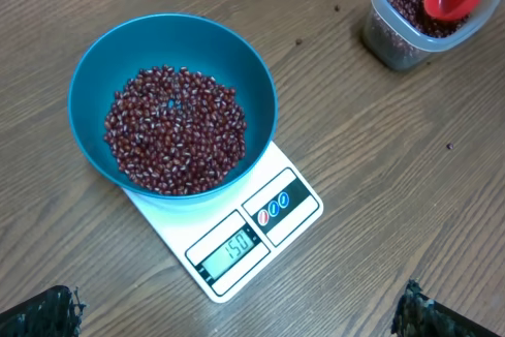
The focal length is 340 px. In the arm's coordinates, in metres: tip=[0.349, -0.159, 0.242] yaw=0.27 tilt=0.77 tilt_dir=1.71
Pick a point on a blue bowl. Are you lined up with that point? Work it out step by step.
Blue bowl: at (178, 40)
Where the gripper would land if it went straight down: (206, 297)
Error right in the picture ~ -0.037 m
Error up in the picture ~ 0.228 m
Picture right, in the arm's axes = (cos(yaw), sin(yaw)) = (cos(0.27), sin(0.27)) = (0.964, 0.267)
Picture up, in the arm's axes = (-sin(yaw), cos(yaw)) = (-0.267, 0.964)
Move = error right * picture right + error up * picture up = -0.037 * (0.964, 0.267) + 0.228 * (-0.267, 0.964) = (-0.097, 0.210) m
New position = tip + move = (0.349, -0.159) + (-0.097, 0.210) = (0.252, 0.051) m
Distance to move = sqrt((-0.097)**2 + 0.210**2) = 0.231 m
Lined up (within 0.02 m)? 0.231 >= 0.02, so no
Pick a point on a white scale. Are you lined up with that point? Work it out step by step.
White scale: at (225, 232)
Where the gripper would land if it went straight down: (206, 297)
Error right in the picture ~ 0.016 m
Error up in the picture ~ 0.062 m
Picture right, in the arm's axes = (cos(yaw), sin(yaw)) = (cos(0.27), sin(0.27)) = (0.964, 0.267)
Picture up, in the arm's axes = (-sin(yaw), cos(yaw)) = (-0.267, 0.964)
Move = error right * picture right + error up * picture up = 0.016 * (0.964, 0.267) + 0.062 * (-0.267, 0.964) = (-0.001, 0.064) m
New position = tip + move = (0.349, -0.159) + (-0.001, 0.064) = (0.348, -0.095) m
Distance to move = sqrt((-0.001)**2 + 0.064**2) = 0.064 m
Lined up (within 0.02 m)? 0.064 >= 0.02, so no
